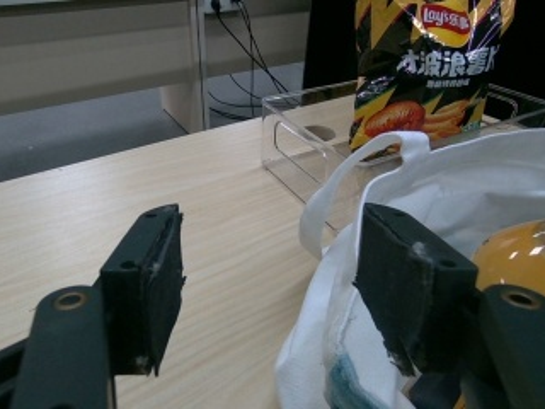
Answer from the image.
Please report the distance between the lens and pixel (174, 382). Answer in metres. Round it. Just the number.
0.22

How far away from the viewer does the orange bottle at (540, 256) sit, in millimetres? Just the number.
119

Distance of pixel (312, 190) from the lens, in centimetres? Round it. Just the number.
36

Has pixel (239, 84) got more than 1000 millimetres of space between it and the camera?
Yes

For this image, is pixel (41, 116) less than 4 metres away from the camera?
Yes

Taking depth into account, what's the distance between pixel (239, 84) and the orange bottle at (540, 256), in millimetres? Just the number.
2129

